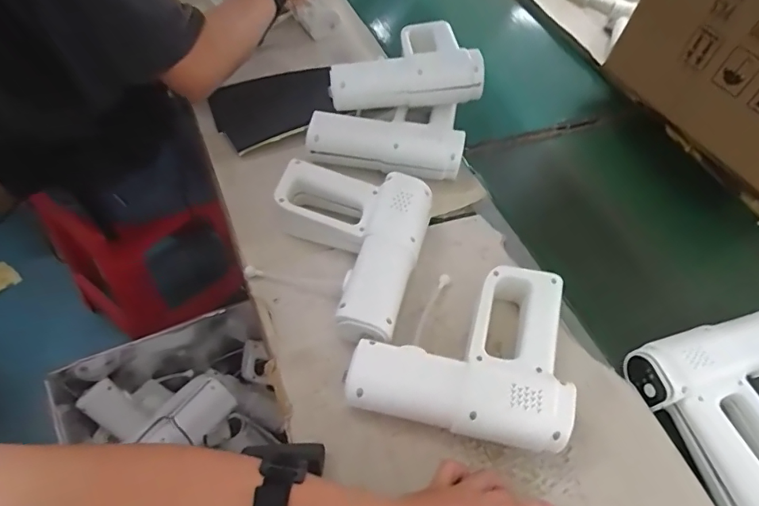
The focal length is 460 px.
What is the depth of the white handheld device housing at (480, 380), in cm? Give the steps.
Edge pixels: (344, 387), (575, 387)
Physical span ≈ 24.1 cm
Apparent span = 575 - 344 = 231 px
Depth = focal length · physical span / apparent span = 460 · 24.1 / 231 = 48.0 cm
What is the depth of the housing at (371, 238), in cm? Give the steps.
Edge pixels: (350, 176), (351, 342)
Physical span ≈ 19.1 cm
Apparent span = √((351 - 350)² + (342 - 176)²) = 166 px
Depth = focal length · physical span / apparent span = 460 · 19.1 / 166 = 52.9 cm
